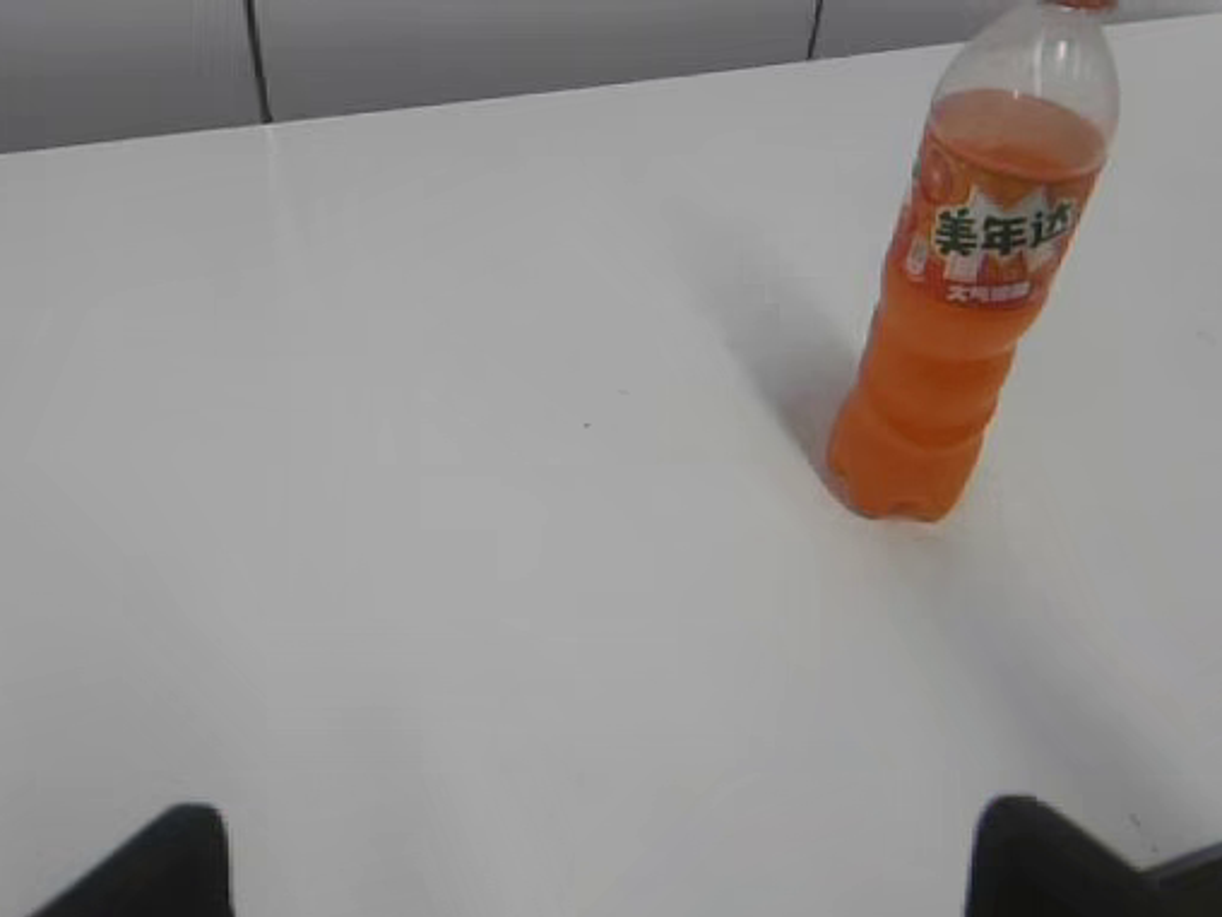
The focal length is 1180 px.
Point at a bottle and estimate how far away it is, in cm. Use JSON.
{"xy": [1025, 102], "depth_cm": 36.8}
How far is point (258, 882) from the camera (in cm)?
36.6
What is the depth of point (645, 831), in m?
0.385
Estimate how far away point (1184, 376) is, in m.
0.573
